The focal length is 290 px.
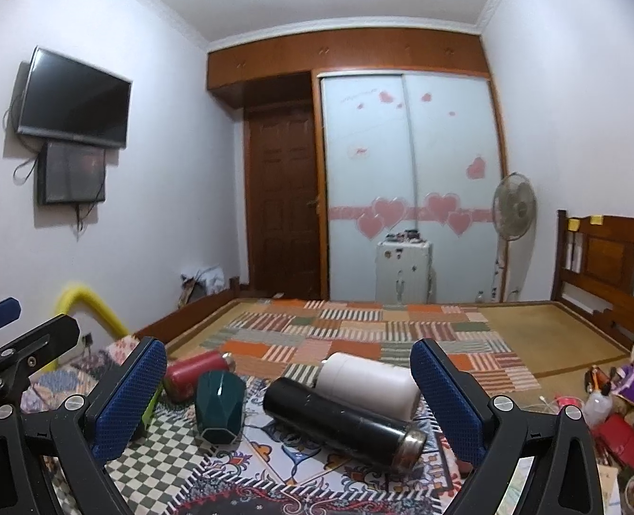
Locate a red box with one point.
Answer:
[621,434]

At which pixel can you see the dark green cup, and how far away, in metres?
(220,406), 0.311 metres

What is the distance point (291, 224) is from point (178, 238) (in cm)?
126.1

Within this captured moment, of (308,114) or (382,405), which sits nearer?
(382,405)

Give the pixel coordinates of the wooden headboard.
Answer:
(617, 264)

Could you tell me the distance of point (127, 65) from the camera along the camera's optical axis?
1261 mm

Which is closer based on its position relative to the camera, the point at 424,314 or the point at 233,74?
the point at 424,314

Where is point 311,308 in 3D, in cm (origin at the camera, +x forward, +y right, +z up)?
(145.9, -2.8, -25.5)

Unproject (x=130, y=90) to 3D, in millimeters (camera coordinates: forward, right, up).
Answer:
(1260, -1070, 1009)

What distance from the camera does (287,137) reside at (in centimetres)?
288.0

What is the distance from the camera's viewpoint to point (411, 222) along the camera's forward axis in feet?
7.218

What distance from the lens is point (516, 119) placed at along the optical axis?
5.380 ft

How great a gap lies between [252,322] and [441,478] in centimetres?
112.1

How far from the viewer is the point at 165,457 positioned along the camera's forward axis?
0.259 meters

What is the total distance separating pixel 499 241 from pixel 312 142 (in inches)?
78.56

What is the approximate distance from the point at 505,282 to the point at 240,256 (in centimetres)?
264.3

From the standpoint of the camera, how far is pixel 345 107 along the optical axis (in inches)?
84.85

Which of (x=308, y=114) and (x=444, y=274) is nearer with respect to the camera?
(x=444, y=274)

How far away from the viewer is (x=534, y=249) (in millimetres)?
1632

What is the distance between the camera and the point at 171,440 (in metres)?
0.296
